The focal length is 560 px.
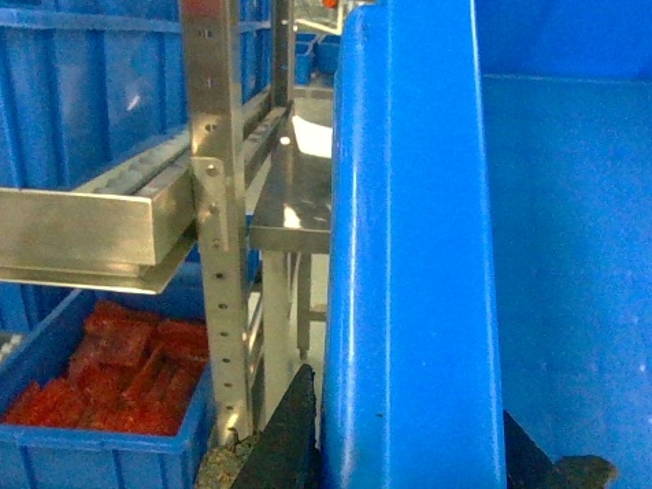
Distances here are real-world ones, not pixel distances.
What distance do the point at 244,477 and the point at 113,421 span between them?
1.004 m

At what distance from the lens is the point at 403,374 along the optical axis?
69mm

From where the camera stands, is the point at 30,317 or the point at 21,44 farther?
the point at 30,317

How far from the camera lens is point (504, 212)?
257 mm

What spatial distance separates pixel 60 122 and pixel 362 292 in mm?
535

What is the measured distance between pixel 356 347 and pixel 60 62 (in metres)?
0.528

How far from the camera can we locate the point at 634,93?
0.924 ft

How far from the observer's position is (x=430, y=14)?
3.46 inches

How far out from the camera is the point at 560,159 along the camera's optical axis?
0.267 meters

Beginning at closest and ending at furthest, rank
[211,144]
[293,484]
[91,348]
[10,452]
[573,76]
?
[293,484]
[573,76]
[211,144]
[10,452]
[91,348]

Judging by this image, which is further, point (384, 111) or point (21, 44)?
point (21, 44)

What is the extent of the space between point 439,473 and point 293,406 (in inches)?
1.13

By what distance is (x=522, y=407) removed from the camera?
22.2 centimetres

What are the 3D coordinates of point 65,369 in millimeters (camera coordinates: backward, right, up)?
(-1069, -502, -241)

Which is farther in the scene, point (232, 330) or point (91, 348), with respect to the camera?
point (91, 348)

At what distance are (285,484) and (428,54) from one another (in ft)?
0.216

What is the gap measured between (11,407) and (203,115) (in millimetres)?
644

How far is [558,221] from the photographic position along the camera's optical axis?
0.255 metres

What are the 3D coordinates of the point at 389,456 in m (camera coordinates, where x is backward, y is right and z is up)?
(-0.067, 0.008, -0.026)

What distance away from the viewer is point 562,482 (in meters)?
0.063

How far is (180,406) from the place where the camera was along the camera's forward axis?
3.317 feet

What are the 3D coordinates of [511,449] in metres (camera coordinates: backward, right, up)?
(-0.070, 0.024, -0.027)

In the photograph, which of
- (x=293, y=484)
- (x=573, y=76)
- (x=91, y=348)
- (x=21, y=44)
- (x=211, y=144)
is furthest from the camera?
(x=91, y=348)
